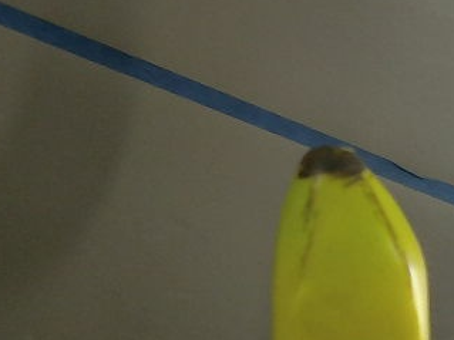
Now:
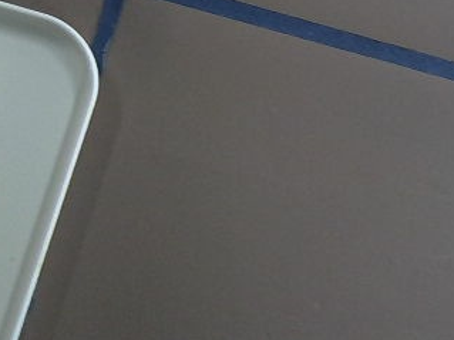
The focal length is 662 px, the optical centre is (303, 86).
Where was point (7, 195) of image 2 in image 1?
out of view
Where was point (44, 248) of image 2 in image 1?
out of view
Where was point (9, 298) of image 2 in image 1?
out of view
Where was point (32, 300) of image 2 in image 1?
out of view
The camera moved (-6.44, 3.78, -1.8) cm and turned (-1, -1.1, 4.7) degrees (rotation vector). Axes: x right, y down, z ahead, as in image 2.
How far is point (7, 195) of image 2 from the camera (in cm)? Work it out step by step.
Same point in image 1: out of view, so can't triangulate
Depth ≈ 31.4 cm
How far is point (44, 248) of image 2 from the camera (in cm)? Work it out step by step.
Same point in image 1: out of view, so can't triangulate
Depth ≈ 31.4 cm
